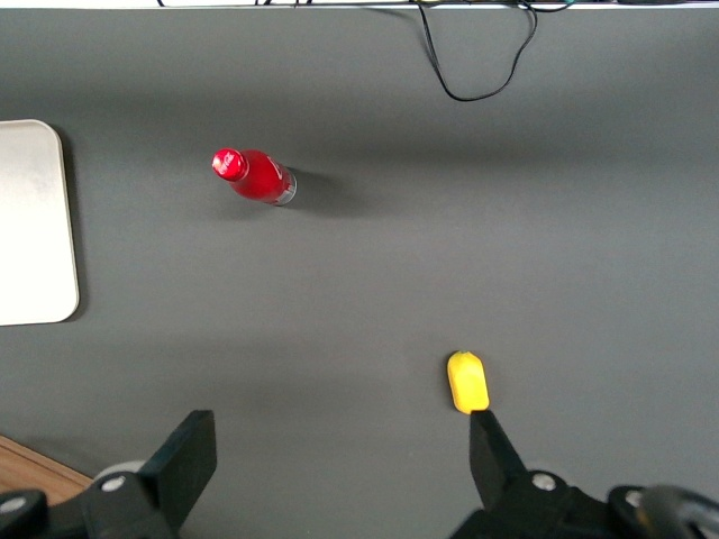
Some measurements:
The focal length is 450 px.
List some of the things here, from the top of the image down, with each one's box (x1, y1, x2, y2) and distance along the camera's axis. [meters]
red bottle: [212, 148, 297, 205], 0.432 m
yellow plastic object: [447, 351, 490, 414], 0.581 m

